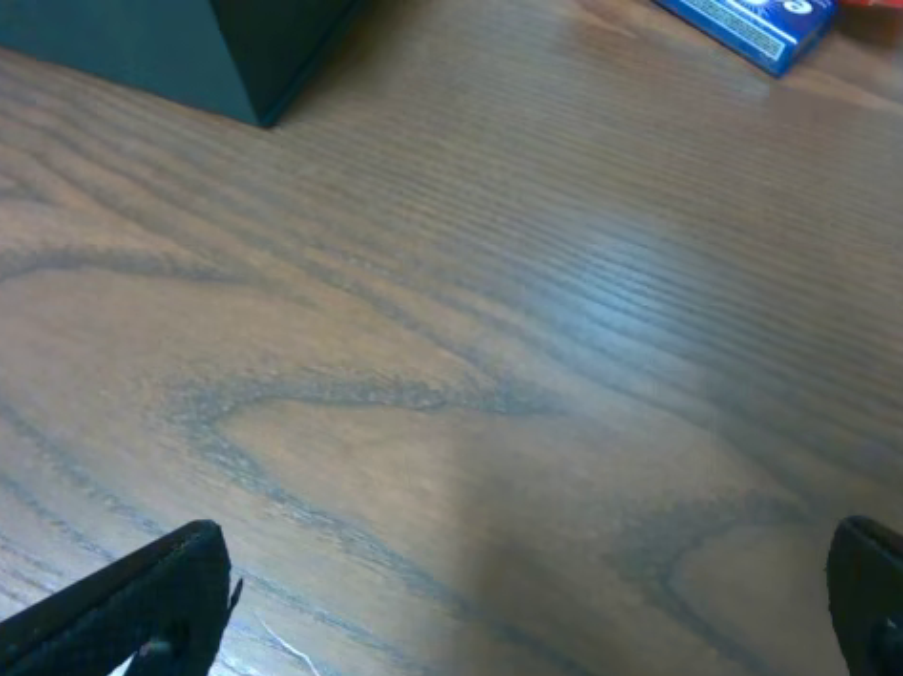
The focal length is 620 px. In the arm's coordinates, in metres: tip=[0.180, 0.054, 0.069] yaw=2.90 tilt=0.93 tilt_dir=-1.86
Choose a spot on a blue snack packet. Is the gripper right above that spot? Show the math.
Blue snack packet: at (768, 29)
Spot straight below the gripper: (501, 615)
Gap right in the picture: about 0.106 m
Gap up in the picture: about 0.222 m
Picture right, in the arm's axes = (cos(yaw), sin(yaw)) = (cos(2.90), sin(2.90)) = (-0.971, 0.239)
Picture up, in the arm's axes = (-sin(yaw), cos(yaw)) = (-0.239, -0.971)
Move = gap right * picture right + gap up * picture up = 0.106 * (-0.971, 0.239) + 0.222 * (-0.239, -0.971) = (-0.156, -0.190) m
Goal = tip + move = (0.180, 0.054) + (-0.156, -0.190) = (0.024, -0.136) m
Distance to move = sqrt((-0.156)^2 + (-0.190)^2) = 0.246 m
Lined up (within 0.02 m)? 0.246 >= 0.02, so no
